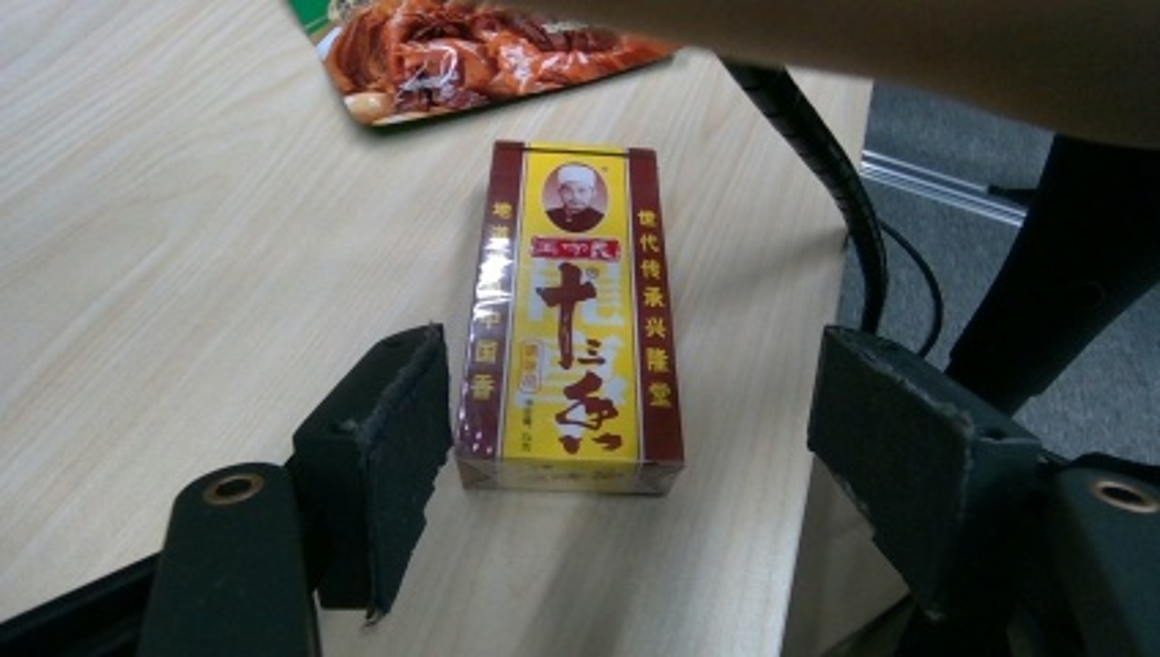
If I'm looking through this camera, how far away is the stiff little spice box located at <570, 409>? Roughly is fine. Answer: 6 in.
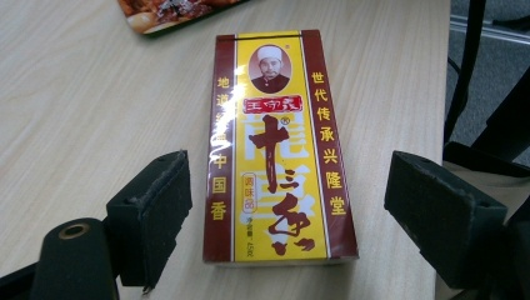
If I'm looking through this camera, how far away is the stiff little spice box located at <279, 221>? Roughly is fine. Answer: 4 in.
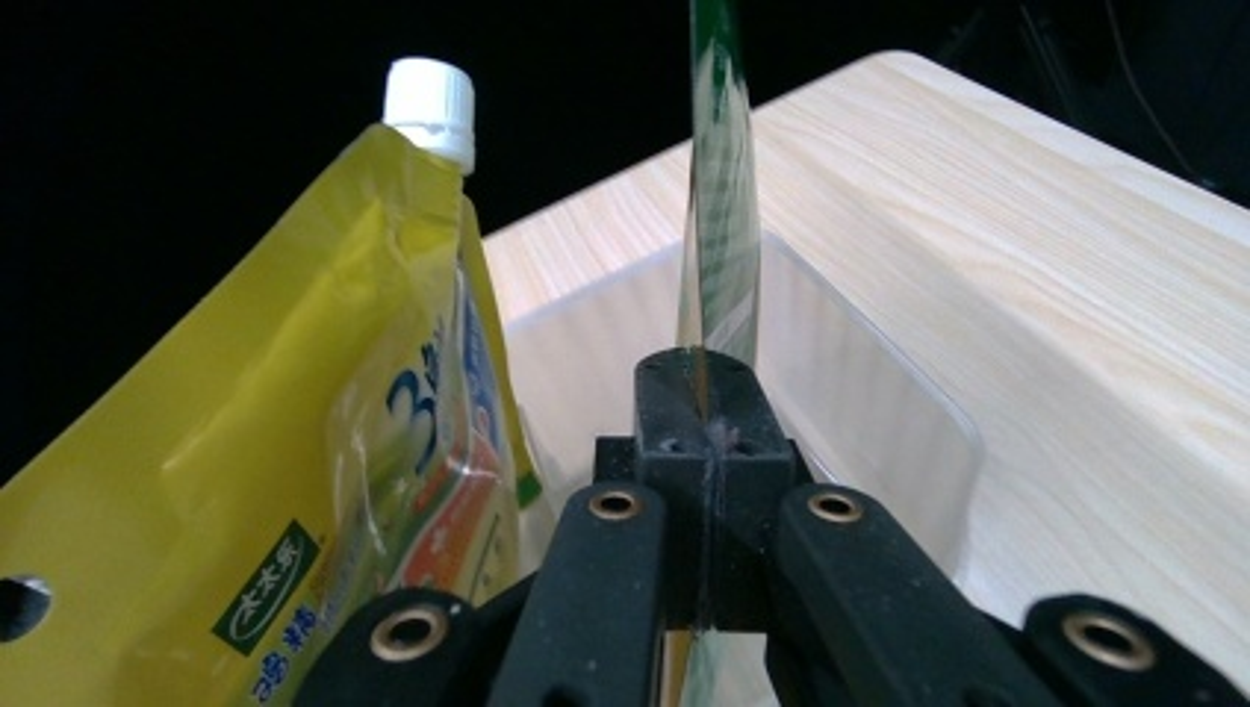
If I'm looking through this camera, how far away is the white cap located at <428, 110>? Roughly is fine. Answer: 6 in.
